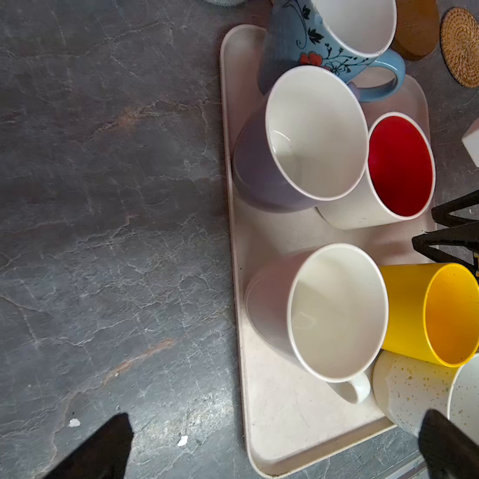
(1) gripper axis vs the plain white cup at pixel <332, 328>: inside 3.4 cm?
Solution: No
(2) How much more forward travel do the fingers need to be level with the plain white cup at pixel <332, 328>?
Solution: 12.7 cm
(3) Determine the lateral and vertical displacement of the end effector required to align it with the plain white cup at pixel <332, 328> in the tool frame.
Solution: Right 4.6 cm / down 6.6 cm
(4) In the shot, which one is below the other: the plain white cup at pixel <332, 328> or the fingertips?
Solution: The fingertips
